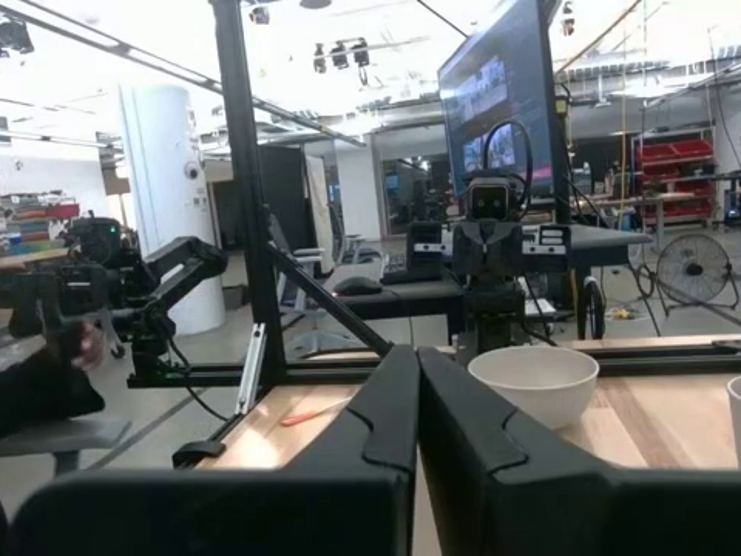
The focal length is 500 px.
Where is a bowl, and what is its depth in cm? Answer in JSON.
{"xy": [527, 376], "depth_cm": 64.6}
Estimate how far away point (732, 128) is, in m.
4.90
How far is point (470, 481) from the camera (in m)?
0.07
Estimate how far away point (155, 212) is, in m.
3.97
